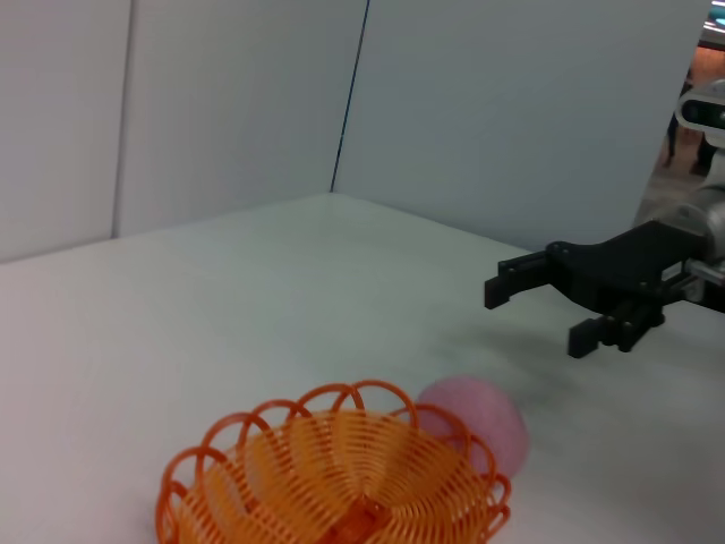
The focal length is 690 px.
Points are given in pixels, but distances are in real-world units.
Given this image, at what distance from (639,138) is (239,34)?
0.442 metres

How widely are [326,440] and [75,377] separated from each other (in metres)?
0.166

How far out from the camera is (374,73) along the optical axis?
0.861 m

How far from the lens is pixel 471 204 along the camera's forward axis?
0.857 meters

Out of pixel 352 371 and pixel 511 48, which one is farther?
pixel 511 48

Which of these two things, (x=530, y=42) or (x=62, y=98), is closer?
(x=62, y=98)

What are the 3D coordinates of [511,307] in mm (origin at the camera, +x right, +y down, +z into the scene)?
(145, 30, 638)

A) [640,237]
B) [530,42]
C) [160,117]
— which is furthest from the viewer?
[530,42]

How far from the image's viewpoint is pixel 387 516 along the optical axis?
1.020 ft

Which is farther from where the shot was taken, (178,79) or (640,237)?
(178,79)

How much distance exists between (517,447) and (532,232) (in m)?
0.525

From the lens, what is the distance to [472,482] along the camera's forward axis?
31.5cm

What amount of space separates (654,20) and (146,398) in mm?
640

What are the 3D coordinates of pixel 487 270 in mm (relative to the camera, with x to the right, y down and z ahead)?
(141, -5, 732)

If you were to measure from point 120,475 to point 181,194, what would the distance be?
366mm

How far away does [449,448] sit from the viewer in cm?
33.0

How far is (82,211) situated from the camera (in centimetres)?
56.0

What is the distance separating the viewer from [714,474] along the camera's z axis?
0.439 m

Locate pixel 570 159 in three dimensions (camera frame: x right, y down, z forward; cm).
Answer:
(24.8, -13.3, 79.8)

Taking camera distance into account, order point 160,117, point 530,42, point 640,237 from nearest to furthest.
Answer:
point 640,237 → point 160,117 → point 530,42

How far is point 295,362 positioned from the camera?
468 mm

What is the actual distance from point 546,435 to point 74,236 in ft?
1.293

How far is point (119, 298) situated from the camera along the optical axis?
0.507 metres
